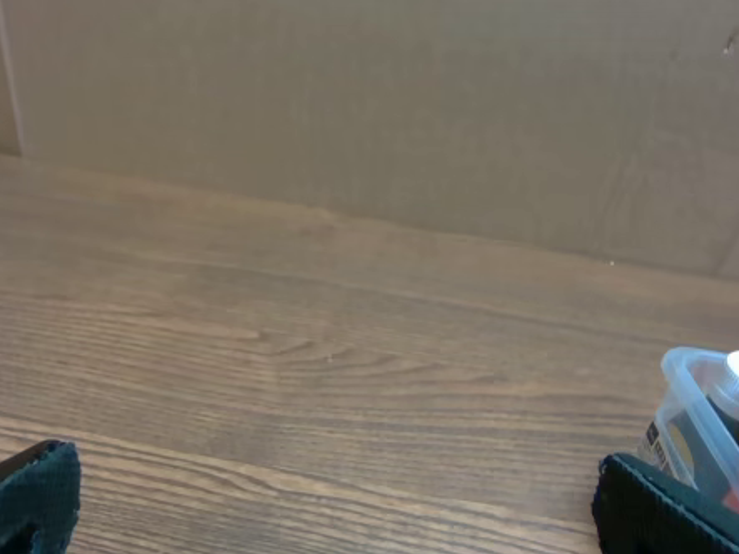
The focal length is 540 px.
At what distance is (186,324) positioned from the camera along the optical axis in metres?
0.392

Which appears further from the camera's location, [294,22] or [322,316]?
[294,22]

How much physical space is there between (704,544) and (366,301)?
1.293 ft

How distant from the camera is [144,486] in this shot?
269 millimetres

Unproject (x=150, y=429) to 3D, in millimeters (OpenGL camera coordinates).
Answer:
(-125, -88, -302)

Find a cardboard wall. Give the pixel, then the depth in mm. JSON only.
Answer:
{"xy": [382, 95], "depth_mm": 549}

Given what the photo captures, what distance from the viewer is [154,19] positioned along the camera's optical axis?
0.525 m

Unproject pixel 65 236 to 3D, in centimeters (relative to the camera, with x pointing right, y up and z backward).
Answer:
(-27.3, 3.7, -47.0)

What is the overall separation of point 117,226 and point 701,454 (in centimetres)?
48.0

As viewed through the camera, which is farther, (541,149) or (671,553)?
(541,149)

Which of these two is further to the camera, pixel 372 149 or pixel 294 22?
pixel 372 149

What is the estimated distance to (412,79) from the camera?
0.540 meters

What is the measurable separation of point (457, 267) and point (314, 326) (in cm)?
18.7

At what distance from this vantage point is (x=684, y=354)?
278 mm

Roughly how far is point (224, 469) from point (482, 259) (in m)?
0.363

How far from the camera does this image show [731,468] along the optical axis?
0.709ft

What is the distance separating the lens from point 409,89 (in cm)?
54.5

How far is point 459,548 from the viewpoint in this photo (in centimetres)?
27.3
